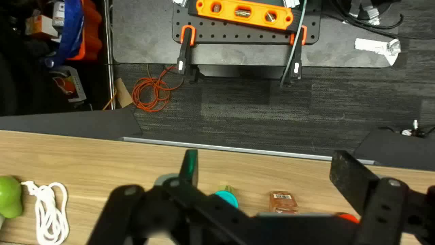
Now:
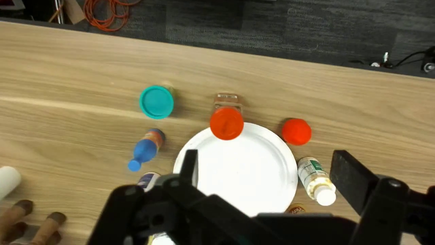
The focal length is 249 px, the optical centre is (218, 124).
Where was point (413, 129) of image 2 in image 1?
out of view
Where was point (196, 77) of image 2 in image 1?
[254, 178]
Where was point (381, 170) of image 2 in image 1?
out of view
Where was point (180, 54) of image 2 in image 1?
[241, 160]
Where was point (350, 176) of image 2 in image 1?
on the gripper
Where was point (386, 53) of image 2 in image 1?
[415, 120]
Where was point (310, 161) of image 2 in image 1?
out of view
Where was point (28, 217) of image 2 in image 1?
out of view
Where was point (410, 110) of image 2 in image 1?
out of view
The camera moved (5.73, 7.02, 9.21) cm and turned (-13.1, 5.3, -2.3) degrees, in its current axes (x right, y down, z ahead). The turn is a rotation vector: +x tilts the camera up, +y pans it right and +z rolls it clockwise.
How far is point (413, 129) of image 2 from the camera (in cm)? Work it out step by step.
In image 1: out of view, so can't triangulate
Depth ≈ 41.3 cm
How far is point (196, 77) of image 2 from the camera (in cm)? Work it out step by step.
In image 1: (254, 178)
Lens distortion: small
Without the rotation = (254, 178) rotated by (13.1, -5.3, 2.3) degrees = (229, 121)
Parallax in y = 121 - 77 = 44 px
Pixels from centre = 121 - 124 = -3 px
Depth = (focal length * move down - pixels from centre * move ahead) / parallax = (249 * 7.02 - (-3) * 9.21) / 44 = (1747.98 - (-27.63)) / 44 = 1775.61 / 44 = 40.4 cm
